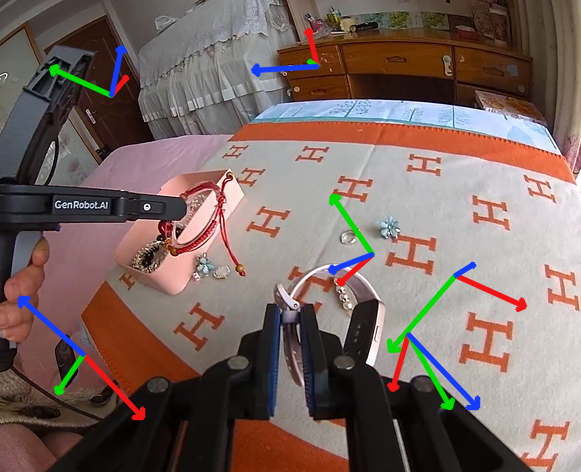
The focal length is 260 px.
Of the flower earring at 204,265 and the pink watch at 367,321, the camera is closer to the pink watch.
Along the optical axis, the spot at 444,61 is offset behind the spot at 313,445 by 579 millimeters.
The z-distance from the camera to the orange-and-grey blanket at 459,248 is 215 millimeters.
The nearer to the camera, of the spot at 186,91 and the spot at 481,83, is the spot at 481,83.
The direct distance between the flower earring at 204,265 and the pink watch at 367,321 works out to 218 millimeters.
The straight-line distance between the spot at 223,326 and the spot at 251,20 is 1480 millimeters.
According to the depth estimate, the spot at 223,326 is 239 millimeters from the camera.
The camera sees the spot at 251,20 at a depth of 1035 millimeters.
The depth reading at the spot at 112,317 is 292 millimeters.
